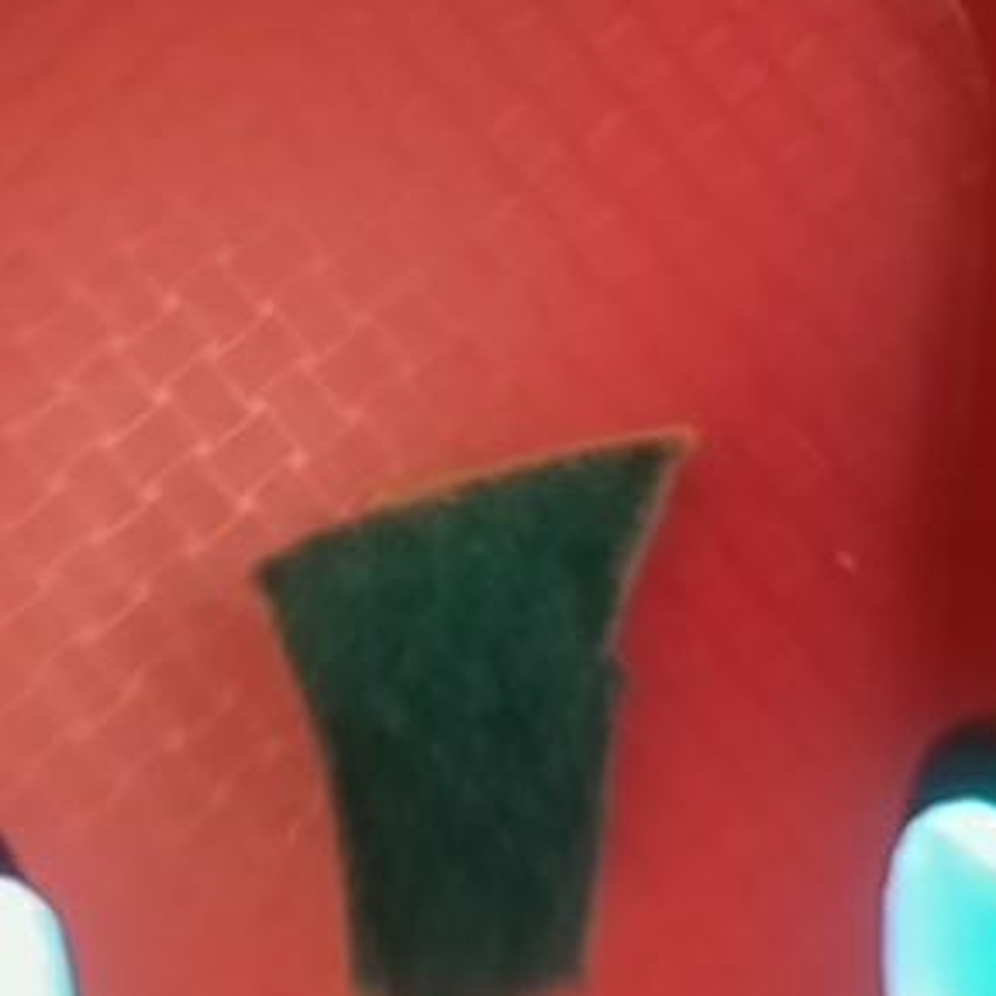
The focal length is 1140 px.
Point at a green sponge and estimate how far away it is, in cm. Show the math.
Position in the image: (453, 615)
Endpoints: (466, 479), (581, 965)
Apparent size = sqrt((581 - 466)^2 + (965 - 479)^2) = 499 px
Actual size: about 4.9 cm
Distance from the camera = focal length * actual size / apparent size = 1140 * 4.9 / 499 = 11.2 cm
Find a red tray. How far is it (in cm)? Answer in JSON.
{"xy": [70, 115], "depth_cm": 13.6}
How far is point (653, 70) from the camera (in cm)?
13.6
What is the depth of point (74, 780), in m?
0.137
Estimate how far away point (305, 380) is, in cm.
13.7
